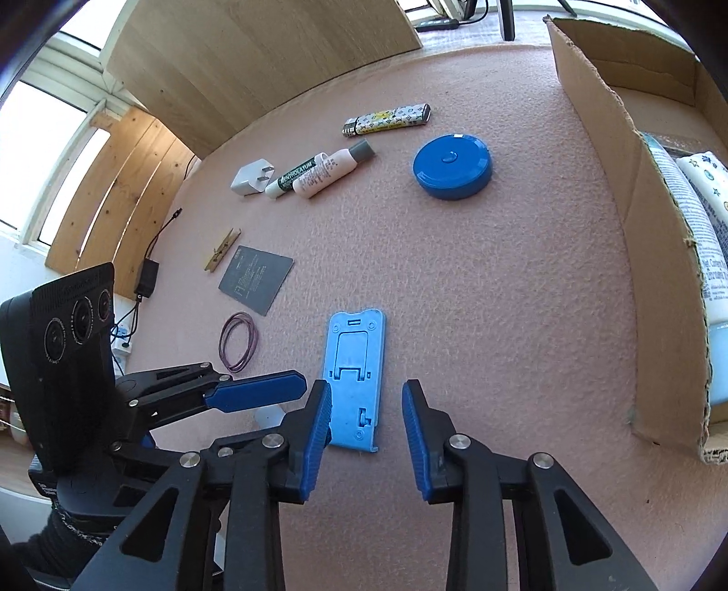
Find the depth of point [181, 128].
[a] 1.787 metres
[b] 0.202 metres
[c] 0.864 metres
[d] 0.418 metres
[d] 0.418 metres
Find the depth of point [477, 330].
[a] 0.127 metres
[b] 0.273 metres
[a] 0.127 metres
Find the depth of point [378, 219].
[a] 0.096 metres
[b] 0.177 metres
[b] 0.177 metres
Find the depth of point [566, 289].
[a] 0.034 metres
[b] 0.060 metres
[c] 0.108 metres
[c] 0.108 metres
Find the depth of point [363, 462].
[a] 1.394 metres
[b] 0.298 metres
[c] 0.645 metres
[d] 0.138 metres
[d] 0.138 metres
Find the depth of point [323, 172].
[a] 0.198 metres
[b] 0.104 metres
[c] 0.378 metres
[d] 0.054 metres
[a] 0.198 metres
